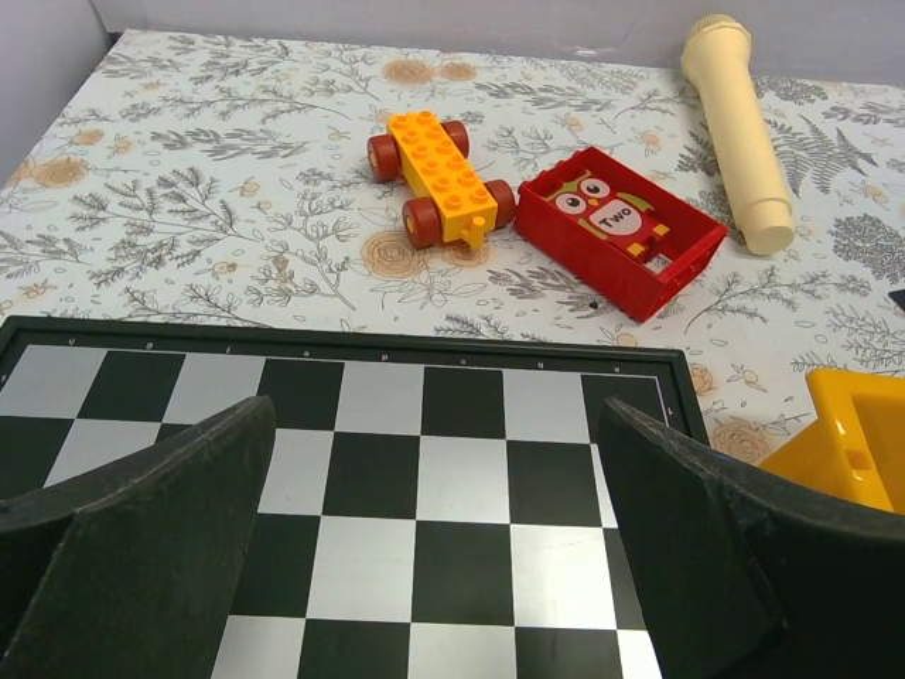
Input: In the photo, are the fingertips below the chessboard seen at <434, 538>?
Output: No.
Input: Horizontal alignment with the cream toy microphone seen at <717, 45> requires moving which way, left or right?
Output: Pretty sure it's right.
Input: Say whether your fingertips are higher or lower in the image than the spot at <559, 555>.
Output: The fingertips are higher in the image.
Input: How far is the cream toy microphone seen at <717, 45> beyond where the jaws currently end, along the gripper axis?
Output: About 0.352 meters.
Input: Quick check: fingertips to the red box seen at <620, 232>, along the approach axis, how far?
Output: 0.163 meters.
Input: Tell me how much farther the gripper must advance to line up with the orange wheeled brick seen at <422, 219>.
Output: Roughly 0.165 meters ahead of the tips.
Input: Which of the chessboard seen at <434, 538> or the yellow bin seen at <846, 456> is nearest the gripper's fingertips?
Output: The chessboard is nearer.
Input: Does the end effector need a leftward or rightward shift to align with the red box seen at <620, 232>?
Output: For the red box seen at <620, 232>, it's right.
